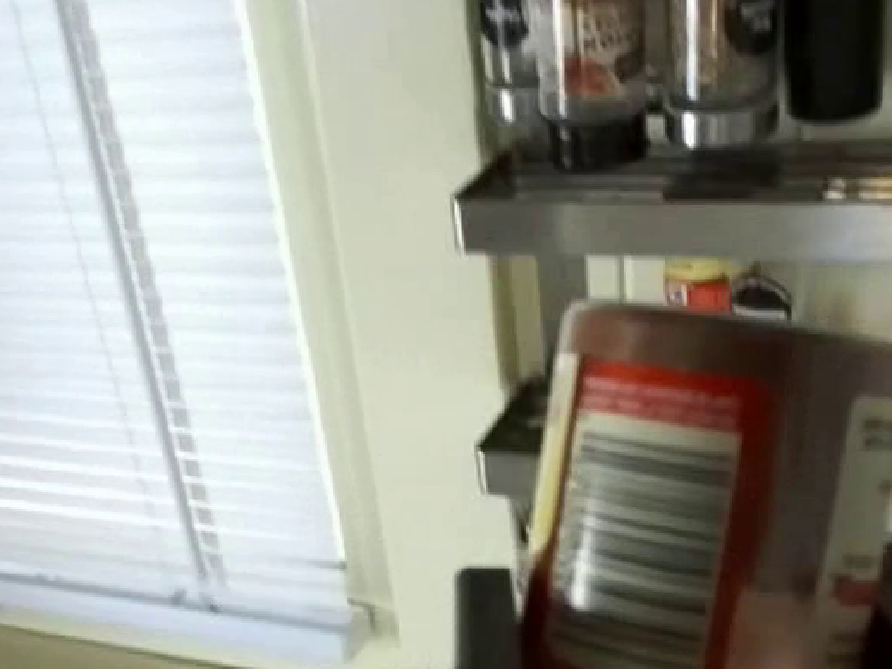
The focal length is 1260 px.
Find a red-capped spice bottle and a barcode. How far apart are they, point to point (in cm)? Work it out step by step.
Red-capped spice bottle: at (703, 516), depth ≈ 14.2 cm
Barcode: at (647, 552), depth ≈ 14.4 cm
Offset across the image ≈ 0.7 cm
Depth offset = 14.4 - 14.2 = 0.2 cm
Straight-line distance = sqrt(offset across the image^2 + depth offset^2) = sqrt(0.7^2 + 0.2^2) = 0.7 cm
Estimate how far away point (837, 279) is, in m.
0.572
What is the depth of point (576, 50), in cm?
49.5
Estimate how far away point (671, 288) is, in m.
0.570
